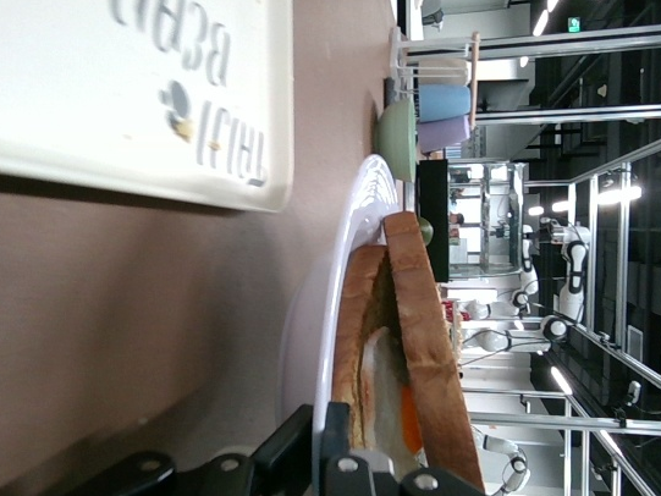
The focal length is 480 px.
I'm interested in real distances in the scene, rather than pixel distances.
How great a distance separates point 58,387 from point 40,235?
41mm

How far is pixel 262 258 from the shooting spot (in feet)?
0.888

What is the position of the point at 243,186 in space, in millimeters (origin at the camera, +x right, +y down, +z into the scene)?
(-44, -31, 245)

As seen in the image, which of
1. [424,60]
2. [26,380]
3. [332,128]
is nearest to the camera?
[26,380]

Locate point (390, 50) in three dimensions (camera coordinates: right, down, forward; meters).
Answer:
(0.121, -0.397, 0.964)

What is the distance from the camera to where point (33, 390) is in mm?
121

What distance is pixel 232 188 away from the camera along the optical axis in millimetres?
232

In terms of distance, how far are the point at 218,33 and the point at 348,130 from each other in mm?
329

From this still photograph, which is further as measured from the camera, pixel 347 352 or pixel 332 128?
pixel 332 128

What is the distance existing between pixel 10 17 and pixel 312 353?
126 mm

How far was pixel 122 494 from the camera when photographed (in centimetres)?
10.3

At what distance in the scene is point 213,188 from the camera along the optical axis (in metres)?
0.212

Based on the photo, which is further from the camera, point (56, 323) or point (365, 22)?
point (365, 22)

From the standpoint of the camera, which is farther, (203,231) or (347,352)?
(203,231)

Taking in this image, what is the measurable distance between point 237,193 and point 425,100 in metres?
0.854

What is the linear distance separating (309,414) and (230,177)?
0.125m

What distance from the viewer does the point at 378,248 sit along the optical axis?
237 millimetres

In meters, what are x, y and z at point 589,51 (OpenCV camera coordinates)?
(0.607, -0.459, 1.098)

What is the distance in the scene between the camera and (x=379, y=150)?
0.738m

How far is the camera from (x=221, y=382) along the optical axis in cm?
21.7

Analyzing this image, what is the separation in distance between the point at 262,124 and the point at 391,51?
2.582ft

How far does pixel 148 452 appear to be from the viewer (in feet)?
0.395

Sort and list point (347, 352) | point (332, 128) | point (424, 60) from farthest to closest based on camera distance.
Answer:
point (424, 60) > point (332, 128) > point (347, 352)
